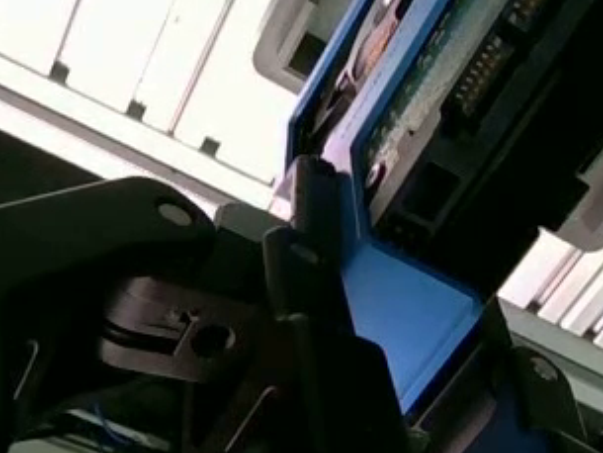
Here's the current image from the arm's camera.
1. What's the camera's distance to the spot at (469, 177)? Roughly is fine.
I'd say 13 centimetres.
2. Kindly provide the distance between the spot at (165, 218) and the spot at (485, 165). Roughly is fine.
It's about 5 centimetres.
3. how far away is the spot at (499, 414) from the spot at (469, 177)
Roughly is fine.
About 4 centimetres.
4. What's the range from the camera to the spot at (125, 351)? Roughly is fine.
That's 11 centimetres.
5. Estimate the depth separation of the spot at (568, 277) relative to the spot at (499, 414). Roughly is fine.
It's 31 centimetres deeper.
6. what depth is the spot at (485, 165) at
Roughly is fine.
Roughly 13 centimetres from the viewpoint.
